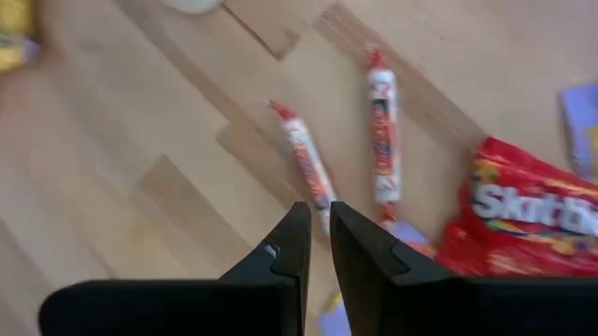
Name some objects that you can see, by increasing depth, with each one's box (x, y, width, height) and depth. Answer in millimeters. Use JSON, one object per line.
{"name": "red Skittles bag", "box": [436, 138, 162, 138], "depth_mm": 124}
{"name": "purple yellow candy wrapper", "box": [562, 83, 36, 99], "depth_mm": 131}
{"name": "white red candy stick", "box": [367, 46, 35, 184], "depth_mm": 143}
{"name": "white red candy stick", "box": [266, 100, 71, 136], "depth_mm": 155}
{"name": "purple yellow candy wrapper", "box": [320, 222, 116, 114], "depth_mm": 167}

